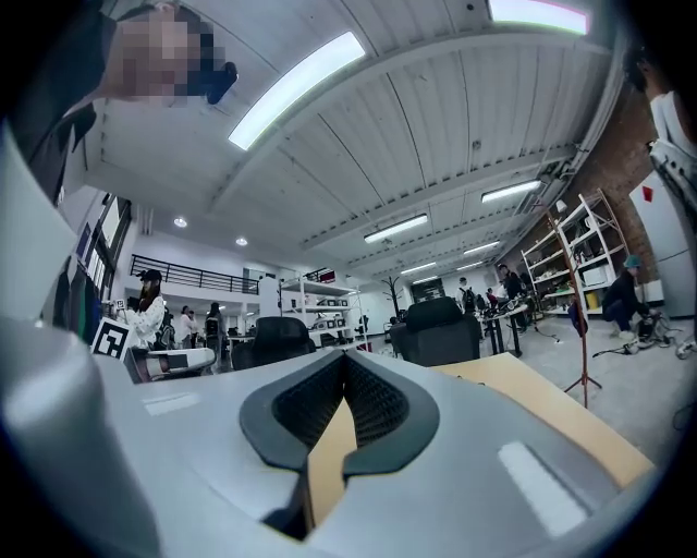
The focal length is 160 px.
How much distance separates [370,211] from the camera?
2422mm

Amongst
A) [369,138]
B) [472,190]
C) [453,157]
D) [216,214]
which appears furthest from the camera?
[472,190]

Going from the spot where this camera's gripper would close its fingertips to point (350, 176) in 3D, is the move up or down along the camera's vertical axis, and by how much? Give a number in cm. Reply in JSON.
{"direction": "up", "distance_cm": 121.4}

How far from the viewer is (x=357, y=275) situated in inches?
175.04

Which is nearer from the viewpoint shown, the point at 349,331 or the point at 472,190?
the point at 472,190

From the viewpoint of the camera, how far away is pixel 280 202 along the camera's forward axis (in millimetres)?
1963

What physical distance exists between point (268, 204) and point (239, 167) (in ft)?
2.28

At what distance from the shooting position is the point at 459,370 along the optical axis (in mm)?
584

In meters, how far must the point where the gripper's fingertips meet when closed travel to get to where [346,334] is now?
3.62

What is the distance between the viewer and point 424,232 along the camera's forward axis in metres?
3.33

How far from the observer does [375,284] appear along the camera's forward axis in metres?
5.03

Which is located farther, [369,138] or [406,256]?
[406,256]

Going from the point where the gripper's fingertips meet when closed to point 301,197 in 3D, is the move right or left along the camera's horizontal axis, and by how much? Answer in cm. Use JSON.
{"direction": "left", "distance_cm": 59.2}

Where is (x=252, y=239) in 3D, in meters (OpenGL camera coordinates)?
(-1.701, 0.658, -2.663)

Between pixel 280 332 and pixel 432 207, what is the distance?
2872 mm

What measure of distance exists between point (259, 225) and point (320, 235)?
1040 mm

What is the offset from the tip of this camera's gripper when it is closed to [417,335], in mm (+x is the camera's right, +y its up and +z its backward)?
(384, -266, -720)

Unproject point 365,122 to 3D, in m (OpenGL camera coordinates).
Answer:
(0.155, 1.355, -1.141)

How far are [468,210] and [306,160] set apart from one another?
3.00 metres

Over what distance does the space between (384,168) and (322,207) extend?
98.5 cm

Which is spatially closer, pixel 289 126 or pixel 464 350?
pixel 464 350

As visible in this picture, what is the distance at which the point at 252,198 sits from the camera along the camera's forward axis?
1.79 meters

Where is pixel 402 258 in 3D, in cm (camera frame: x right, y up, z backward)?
(144.3, 46.1, -423.3)

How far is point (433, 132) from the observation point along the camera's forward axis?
122.9 cm

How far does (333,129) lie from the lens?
117.7cm

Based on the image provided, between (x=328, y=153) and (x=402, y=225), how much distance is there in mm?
1451

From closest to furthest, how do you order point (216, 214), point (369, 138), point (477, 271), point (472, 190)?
1. point (369, 138)
2. point (216, 214)
3. point (472, 190)
4. point (477, 271)
